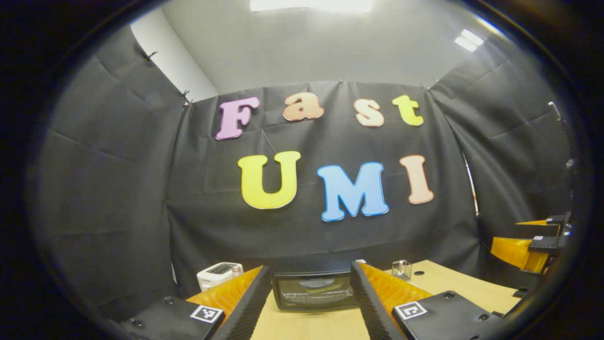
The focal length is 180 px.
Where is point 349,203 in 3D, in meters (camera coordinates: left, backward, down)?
(-0.251, -0.920, 0.199)

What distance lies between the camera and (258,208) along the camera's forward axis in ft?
3.029

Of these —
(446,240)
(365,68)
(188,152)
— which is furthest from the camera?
(365,68)

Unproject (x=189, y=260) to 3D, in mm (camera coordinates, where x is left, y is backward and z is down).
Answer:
(692, -810, 602)

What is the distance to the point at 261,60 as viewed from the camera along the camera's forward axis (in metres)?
2.243

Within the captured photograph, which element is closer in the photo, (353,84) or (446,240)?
(446,240)

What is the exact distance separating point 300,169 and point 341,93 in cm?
72.6

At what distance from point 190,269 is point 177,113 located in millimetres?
1322

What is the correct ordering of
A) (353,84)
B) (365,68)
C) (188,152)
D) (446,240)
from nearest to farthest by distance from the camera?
(446,240), (188,152), (353,84), (365,68)

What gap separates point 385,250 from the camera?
80.7cm

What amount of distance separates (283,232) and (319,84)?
120.9cm

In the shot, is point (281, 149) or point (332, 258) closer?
point (332, 258)

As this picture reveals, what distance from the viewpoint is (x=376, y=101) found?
1.160m

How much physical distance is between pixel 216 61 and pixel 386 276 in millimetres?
3249

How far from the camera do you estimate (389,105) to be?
45.09 inches

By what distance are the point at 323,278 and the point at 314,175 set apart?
62.3cm

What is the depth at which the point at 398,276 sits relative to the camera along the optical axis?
589 mm

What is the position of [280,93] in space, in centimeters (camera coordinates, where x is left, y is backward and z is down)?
(16.3, -127.1, -66.8)

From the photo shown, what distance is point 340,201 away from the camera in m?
0.934

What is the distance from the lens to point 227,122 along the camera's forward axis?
1179 mm

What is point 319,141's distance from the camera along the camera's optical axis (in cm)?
106.2

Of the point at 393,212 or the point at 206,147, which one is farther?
the point at 206,147

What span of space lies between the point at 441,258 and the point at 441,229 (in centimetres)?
20.7
